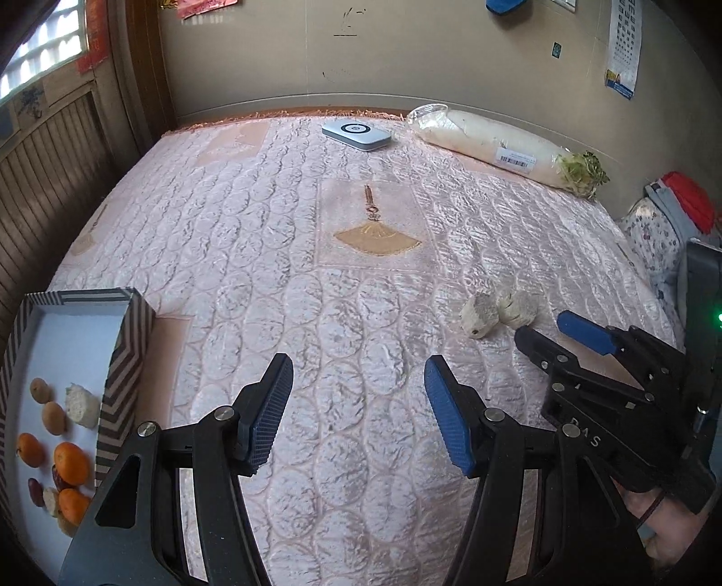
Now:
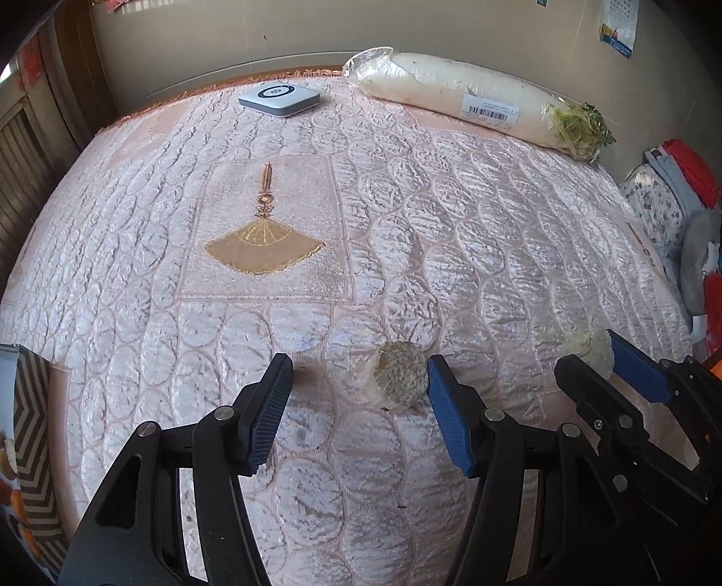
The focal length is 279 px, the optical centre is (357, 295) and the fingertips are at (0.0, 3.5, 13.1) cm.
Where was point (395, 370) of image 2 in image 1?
[483, 307]
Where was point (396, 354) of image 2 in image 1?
[482, 299]
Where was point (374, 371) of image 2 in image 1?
[472, 306]
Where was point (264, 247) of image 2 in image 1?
[381, 239]
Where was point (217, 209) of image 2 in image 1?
[335, 211]
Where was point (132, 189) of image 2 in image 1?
[240, 185]
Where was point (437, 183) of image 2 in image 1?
[483, 211]
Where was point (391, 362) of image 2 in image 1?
[480, 302]
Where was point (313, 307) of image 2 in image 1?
[421, 277]
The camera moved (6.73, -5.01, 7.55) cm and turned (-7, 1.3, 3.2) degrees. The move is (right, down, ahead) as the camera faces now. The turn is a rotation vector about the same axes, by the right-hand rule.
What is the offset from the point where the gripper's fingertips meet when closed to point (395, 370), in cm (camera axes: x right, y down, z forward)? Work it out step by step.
Same point in image 1: (483, 307)
Lens distortion: small
Without the rotation = (483, 307) rotated by (7, -1.3, -3.2) degrees = (475, 266)
Disparity in y = 266 - 370 = -104 px
Pixels from centre = 266 - 295 = -29 px
Depth = (focal length × move down - pixels from centre × move ahead) / disparity = (279 × (-5.01) - (-29) × 7.55) / (-104) = (-1397.79 - (-218.95)) / (-104) = -1178.84 / (-104) = 11.3 cm
Right of the camera = (x - centre x) × depth / focal length = (395 - 357) × 11.3 / 279 = 1.5 cm
Down from the camera = (y - centre y) × depth / focal length = (370 - 295) × 11.3 / 279 = 3.0 cm
From the fingertips = (right, down, depth) - fingertips = (1.5, 3.0, 11.3) - (0.0, 3.5, 13.1) = (1.5, -0.5, -1.8) cm
Between the fingers? yes
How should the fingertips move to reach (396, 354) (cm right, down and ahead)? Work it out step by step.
Same point in image 1: (482, 299)
Lens distortion: small
Without the rotation = (482, 299) rotated by (7, -1.3, -3.2) degrees = (474, 258)
Disparity in y = 258 - 354 = -96 px
Pixels from centre = 258 - 295 = -37 px
Depth = (focal length × move down - pixels from centre × move ahead) / disparity = (279 × (-5.01) - (-37) × 7.55) / (-96) = (-1397.79 - (-279.35)) / (-96) = -1118.44 / (-96) = 11.7 cm
Right of the camera = (x - centre x) × depth / focal length = (396 - 357) × 11.7 / 279 = 1.6 cm
Down from the camera = (y - centre y) × depth / focal length = (354 - 295) × 11.7 / 279 = 2.5 cm
From the fingertips = (right, down, depth) - fingertips = (1.6, 2.5, 11.7) - (0.0, 3.5, 13.1) = (1.6, -1.0, -1.4) cm
Between the fingers? maybe
